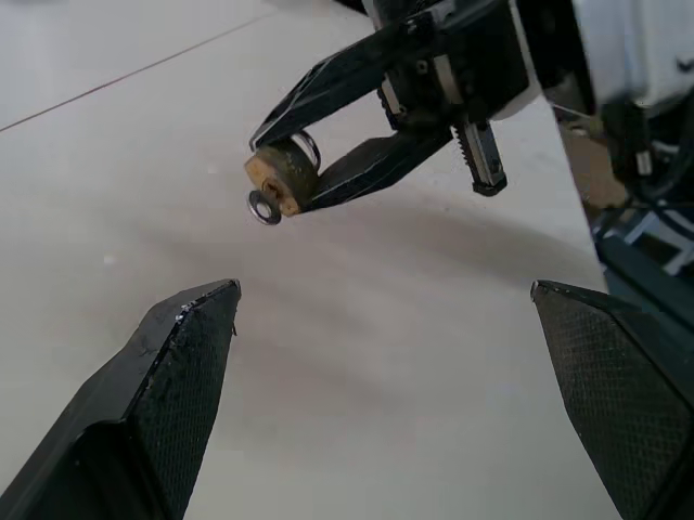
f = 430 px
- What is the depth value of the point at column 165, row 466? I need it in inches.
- 2.5 in
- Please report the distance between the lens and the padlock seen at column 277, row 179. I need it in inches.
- 5.7 in
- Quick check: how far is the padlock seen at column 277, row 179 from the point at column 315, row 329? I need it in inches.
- 3.1 in
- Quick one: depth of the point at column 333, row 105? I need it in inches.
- 5.5 in
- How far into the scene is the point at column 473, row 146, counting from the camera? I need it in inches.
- 6.4 in
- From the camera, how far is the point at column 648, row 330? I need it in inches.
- 2.7 in
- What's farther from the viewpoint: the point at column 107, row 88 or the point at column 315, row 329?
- the point at column 107, row 88
